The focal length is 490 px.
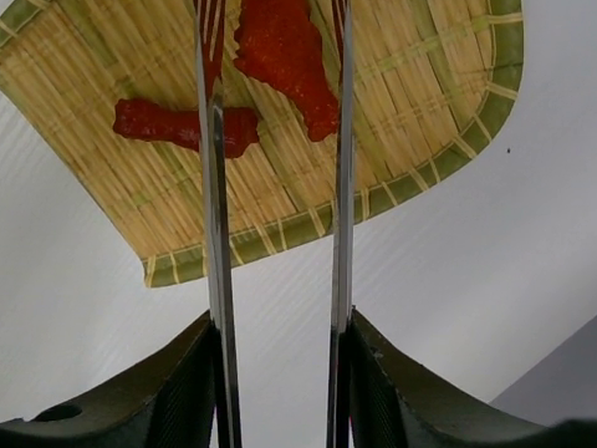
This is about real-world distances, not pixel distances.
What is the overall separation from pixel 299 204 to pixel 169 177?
64mm

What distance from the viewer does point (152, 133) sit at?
215 millimetres

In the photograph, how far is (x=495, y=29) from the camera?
0.707 feet

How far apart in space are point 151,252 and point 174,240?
0.043 ft

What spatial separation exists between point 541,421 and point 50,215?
37.5 cm

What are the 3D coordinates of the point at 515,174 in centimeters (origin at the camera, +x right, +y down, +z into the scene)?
(12.4, -2.8, 28.1)

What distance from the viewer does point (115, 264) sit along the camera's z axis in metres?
0.270

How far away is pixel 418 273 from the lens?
30.2cm

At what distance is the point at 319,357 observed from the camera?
321 mm

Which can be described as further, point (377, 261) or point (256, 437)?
point (256, 437)

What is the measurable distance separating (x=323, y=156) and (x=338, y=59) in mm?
46

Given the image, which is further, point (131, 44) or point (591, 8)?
point (591, 8)

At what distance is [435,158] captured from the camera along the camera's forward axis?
0.776 ft

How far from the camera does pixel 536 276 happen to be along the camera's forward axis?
0.317m

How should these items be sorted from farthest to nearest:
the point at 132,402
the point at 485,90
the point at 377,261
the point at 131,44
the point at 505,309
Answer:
the point at 505,309, the point at 377,261, the point at 485,90, the point at 131,44, the point at 132,402

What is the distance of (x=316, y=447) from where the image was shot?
361 millimetres

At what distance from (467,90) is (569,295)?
0.594 ft

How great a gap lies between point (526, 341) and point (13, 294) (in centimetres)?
33.4

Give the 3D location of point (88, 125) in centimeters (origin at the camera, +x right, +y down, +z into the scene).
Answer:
(-9.2, -4.3, 21.3)

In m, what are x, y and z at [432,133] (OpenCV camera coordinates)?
(0.065, -0.043, 0.239)

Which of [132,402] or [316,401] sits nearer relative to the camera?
[132,402]

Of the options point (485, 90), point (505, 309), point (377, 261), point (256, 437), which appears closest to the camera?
point (485, 90)

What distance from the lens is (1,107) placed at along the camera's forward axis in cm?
22.7
